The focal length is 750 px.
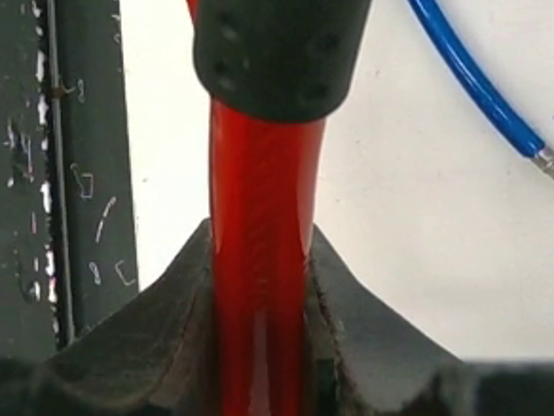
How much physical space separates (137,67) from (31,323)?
146mm

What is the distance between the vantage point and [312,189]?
0.093m

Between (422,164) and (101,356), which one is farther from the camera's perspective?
(422,164)

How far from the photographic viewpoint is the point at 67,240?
15.99 inches

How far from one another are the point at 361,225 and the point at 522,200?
80 millimetres

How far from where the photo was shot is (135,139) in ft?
1.277

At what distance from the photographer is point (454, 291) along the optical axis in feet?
1.220

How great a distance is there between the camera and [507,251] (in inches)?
14.54

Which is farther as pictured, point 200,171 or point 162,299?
point 200,171

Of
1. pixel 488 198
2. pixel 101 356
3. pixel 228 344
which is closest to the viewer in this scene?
pixel 101 356

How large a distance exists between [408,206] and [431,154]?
0.028 m

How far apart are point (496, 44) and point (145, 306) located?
314 millimetres

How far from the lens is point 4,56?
1.298ft

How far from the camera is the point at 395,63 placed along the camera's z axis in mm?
375

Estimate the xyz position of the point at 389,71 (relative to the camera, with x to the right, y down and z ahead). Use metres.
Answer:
(0.057, -0.070, 0.375)

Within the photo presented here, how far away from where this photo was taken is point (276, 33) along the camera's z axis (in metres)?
0.072

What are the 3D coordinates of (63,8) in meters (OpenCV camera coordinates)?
(-0.119, -0.111, 0.405)

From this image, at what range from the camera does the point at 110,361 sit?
80 mm

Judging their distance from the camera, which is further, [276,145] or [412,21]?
[412,21]

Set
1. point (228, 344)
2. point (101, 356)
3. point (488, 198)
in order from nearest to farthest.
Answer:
point (101, 356) < point (228, 344) < point (488, 198)

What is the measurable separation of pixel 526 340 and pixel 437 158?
98 mm

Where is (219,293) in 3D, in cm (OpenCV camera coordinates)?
(-0.8, 1.2, 10.4)

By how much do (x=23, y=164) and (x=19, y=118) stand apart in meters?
0.025
